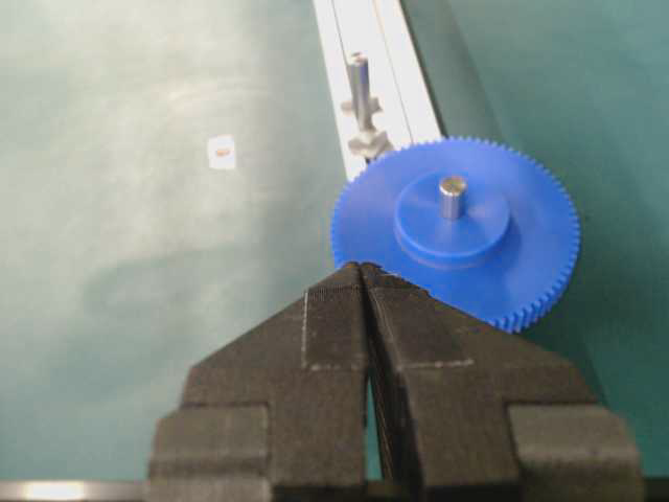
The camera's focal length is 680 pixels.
<question>What's the distance to the spot at pixel x=86, y=266 from the camera position? (Unit: cm) Answer in JSON.</question>
<answer>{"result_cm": 42.3}</answer>
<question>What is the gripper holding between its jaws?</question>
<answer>Nothing that can be seen</answer>
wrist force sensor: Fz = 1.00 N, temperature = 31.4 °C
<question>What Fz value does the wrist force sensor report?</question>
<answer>1.00 N</answer>
<question>What depth would a depth sensor at the camera report for the large gear at x=460, y=235? (Unit: cm) Answer in JSON.</question>
<answer>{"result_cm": 31.8}</answer>
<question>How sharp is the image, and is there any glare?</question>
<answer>The image is a little soft and grainy, with a pale glare on the left side of the green surface.</answer>
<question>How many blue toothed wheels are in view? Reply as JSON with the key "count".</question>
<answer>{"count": 1}</answer>
<question>Check whether the distance from the camera to the shaft at x=358, y=78 is below 63 centimeters. Answer in JSON.</question>
<answer>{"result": true}</answer>
<question>Find the difference in distance from the camera, the spot at pixel x=300, y=35 versus the spot at pixel x=162, y=307. (Unit: cm) Answer in JSON.</question>
<answer>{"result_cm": 14.0}</answer>
